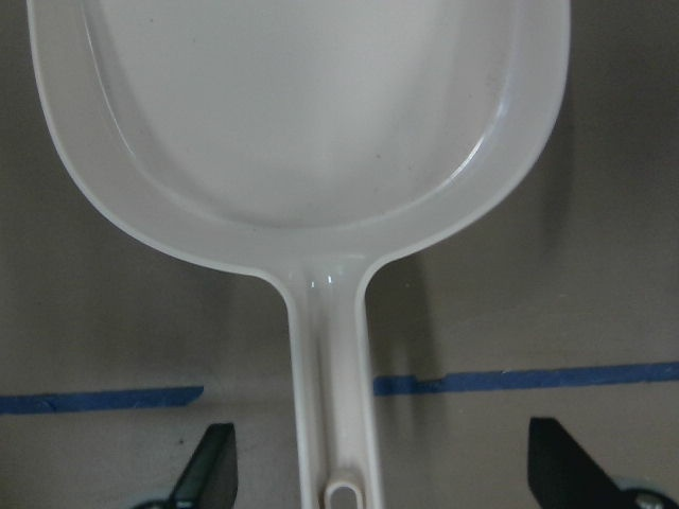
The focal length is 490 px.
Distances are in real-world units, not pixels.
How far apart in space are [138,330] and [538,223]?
24.3 cm

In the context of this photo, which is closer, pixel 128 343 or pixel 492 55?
pixel 492 55

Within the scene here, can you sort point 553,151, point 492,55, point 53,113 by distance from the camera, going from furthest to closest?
point 553,151, point 492,55, point 53,113

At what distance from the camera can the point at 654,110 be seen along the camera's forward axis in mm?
286

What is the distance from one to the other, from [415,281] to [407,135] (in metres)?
0.09

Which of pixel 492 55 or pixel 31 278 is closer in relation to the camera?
pixel 492 55

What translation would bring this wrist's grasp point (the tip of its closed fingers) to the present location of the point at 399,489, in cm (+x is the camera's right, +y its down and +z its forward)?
(2.3, 8.5, 13.9)

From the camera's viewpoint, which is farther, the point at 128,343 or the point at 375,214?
the point at 128,343

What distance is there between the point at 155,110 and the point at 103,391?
0.548ft

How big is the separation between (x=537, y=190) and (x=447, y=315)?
0.09 m

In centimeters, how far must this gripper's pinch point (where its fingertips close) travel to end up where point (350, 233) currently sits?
11.2

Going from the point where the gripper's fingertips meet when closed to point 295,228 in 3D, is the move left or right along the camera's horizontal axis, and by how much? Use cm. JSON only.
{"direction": "left", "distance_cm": 3.6}

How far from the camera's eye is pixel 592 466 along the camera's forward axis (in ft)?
0.38

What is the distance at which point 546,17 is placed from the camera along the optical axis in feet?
0.78

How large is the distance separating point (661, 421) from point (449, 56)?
25.0cm

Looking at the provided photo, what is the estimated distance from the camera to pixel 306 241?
0.24 meters

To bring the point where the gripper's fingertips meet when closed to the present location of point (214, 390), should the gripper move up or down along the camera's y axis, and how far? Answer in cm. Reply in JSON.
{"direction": "down", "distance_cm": 2.4}

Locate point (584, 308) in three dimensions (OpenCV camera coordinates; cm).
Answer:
(14.4, 3.2, 29.3)

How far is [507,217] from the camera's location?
0.29 m

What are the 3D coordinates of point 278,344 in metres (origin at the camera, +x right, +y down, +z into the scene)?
(-0.037, 0.053, 0.292)

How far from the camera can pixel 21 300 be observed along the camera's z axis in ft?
0.95

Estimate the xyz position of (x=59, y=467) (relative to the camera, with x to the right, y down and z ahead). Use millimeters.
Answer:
(-171, 129, 297)

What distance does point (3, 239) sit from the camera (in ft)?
0.94

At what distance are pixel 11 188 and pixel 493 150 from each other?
0.887 ft

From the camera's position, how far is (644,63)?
28.4cm

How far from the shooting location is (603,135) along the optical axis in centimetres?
28.6

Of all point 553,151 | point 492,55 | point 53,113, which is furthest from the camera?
point 553,151
